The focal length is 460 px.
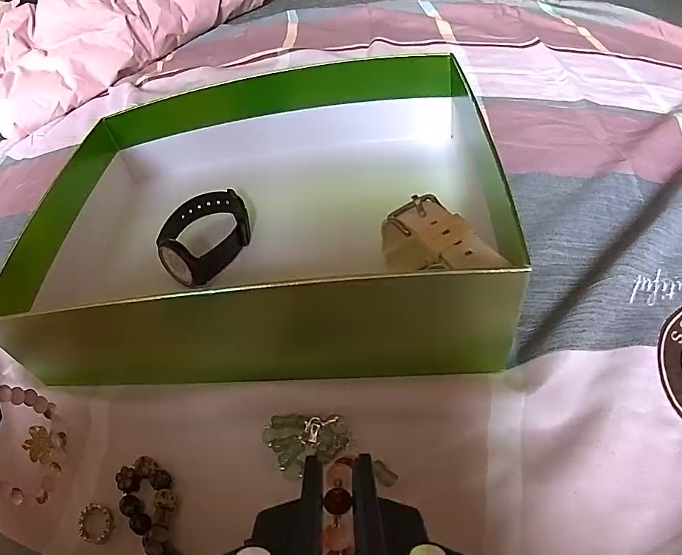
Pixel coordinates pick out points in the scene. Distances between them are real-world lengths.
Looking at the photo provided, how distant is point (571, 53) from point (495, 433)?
47.9cm

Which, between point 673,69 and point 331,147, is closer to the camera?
point 331,147

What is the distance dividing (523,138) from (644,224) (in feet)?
0.401

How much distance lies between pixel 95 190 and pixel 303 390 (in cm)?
23.7

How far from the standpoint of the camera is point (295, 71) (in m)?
0.299

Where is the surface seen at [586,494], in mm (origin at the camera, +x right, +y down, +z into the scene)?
(106, 88, 157)

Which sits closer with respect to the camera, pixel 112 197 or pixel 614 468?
pixel 614 468

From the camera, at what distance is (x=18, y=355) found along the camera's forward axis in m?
0.214

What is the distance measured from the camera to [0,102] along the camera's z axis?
522mm

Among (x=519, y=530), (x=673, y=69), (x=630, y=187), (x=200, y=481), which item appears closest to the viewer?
(x=519, y=530)

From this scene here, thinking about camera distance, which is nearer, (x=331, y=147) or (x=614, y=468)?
(x=614, y=468)

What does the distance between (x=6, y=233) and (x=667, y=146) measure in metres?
0.637

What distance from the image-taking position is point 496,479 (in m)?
0.170

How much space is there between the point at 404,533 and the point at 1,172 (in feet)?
2.208

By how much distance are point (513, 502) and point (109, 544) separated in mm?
191

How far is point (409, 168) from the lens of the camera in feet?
1.033

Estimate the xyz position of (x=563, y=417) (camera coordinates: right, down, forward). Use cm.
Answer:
(10.2, 6.0, 18.2)

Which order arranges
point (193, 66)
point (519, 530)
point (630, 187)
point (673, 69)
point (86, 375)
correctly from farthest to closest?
point (193, 66) > point (673, 69) > point (630, 187) > point (86, 375) > point (519, 530)

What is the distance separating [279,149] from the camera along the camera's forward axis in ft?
1.140

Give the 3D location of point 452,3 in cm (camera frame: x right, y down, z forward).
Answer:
(16.0, -41.3, 57.2)

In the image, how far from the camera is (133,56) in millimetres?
594

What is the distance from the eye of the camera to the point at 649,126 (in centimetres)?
32.9

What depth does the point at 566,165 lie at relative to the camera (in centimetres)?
30.0
